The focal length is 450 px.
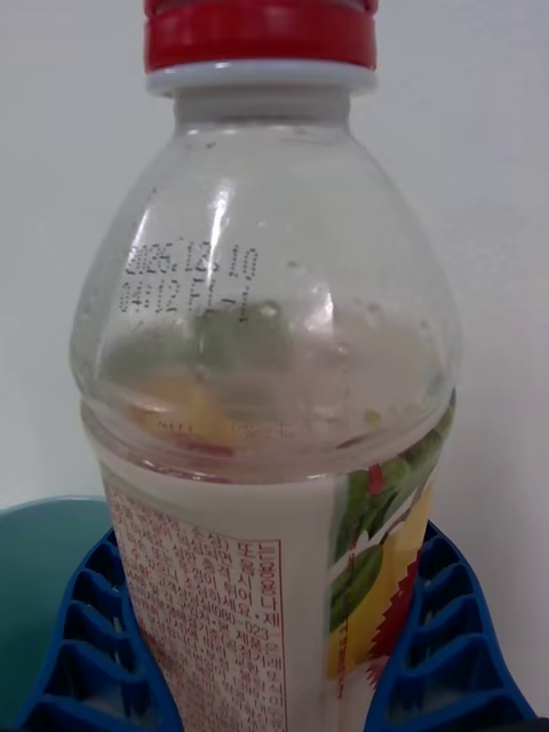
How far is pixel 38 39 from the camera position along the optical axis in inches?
10.05

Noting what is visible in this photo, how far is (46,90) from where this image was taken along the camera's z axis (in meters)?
0.265

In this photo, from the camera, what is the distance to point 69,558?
1.054ft

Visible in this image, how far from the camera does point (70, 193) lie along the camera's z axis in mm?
282

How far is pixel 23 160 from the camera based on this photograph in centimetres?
29.6

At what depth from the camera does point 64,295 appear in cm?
32.2

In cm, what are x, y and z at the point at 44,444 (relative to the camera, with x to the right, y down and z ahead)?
(-21.1, 7.0, 41.9)

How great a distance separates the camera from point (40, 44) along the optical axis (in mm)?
256

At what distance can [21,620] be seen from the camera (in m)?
0.325

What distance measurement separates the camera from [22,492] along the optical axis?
49.1 centimetres
